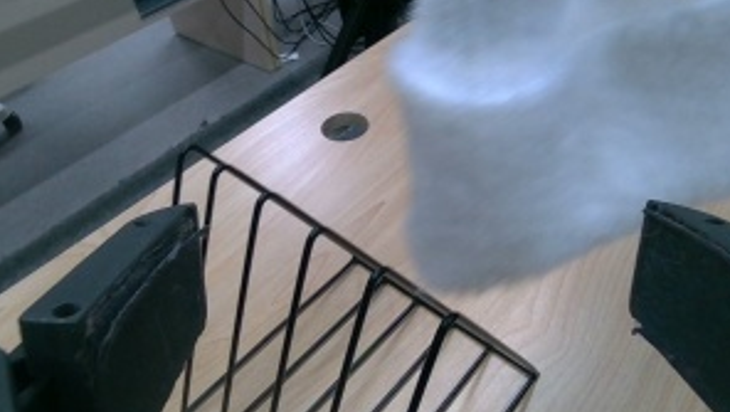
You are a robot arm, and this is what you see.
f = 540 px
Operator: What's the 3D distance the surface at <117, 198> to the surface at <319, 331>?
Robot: 47.1 in
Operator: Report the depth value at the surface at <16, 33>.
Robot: 46.4 in
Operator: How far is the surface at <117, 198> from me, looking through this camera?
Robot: 55.1 in
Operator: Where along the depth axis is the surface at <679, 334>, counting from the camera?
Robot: 3.4 in
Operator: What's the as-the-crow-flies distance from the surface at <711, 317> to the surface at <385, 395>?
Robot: 11.2 in
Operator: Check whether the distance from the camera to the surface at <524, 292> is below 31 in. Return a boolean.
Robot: True
